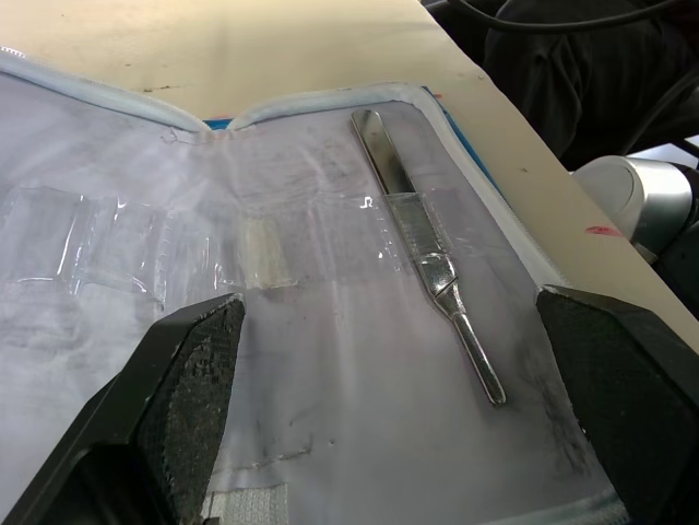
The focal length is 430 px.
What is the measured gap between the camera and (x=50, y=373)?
0.088m

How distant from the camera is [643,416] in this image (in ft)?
0.211

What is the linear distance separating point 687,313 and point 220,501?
4.77 inches

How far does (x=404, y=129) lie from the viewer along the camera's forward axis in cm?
16.2

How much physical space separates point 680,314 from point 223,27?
28.2 centimetres

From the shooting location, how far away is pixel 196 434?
0.225ft

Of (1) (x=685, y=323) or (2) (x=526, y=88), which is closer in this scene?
(1) (x=685, y=323)

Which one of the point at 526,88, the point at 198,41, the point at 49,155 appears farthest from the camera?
the point at 526,88

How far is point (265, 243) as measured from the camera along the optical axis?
12.0cm

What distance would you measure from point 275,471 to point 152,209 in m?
0.081

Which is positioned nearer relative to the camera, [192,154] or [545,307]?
[545,307]

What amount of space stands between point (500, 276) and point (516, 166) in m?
0.060

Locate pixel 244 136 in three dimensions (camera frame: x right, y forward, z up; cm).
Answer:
(-3.9, 15.8, 4.6)

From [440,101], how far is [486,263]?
4.01 inches

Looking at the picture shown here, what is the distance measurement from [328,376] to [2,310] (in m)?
0.073

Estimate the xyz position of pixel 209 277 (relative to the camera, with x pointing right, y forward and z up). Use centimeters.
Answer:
(-3.7, 11.2, -0.4)

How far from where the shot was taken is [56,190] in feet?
0.384

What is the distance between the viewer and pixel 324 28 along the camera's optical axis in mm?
261

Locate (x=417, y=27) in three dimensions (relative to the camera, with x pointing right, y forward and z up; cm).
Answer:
(4.1, 25.7, 14.1)

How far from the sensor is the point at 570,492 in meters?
0.076

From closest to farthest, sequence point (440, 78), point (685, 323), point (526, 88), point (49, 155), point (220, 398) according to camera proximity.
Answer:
point (220, 398) → point (685, 323) → point (49, 155) → point (440, 78) → point (526, 88)

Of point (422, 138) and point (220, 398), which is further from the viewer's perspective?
point (422, 138)

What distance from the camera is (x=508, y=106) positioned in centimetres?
18.5
